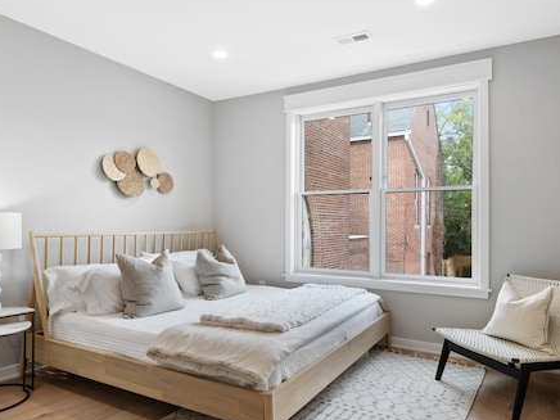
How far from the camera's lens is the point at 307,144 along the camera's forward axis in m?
4.37

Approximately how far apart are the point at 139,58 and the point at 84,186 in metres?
1.27

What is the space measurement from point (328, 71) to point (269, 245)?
76.9 inches

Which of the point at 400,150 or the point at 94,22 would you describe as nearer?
the point at 94,22

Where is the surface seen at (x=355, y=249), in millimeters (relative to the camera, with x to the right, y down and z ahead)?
(795, 422, 3991)

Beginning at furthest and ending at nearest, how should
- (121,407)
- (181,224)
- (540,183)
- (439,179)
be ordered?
(181,224), (439,179), (540,183), (121,407)

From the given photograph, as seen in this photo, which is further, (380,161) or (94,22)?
(380,161)

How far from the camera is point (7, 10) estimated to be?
296cm

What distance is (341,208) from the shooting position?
4110 millimetres

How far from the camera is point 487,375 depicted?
2864 millimetres

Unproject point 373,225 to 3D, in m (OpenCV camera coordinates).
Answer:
(0.94, 0.16, 3.83)

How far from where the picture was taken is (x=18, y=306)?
3078 mm

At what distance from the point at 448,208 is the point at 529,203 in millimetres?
655

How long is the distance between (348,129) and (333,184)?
60 centimetres

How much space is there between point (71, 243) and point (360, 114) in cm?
299

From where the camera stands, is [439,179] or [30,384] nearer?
[30,384]

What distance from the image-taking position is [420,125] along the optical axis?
145 inches

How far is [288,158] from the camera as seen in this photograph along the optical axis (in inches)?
169

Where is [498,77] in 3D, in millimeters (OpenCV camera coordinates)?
(1845, -1108, 3193)

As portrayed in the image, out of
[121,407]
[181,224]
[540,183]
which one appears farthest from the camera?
[181,224]

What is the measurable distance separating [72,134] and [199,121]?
1.56 m

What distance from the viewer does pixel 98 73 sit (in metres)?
3.64

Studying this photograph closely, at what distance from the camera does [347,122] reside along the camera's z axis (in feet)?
13.5
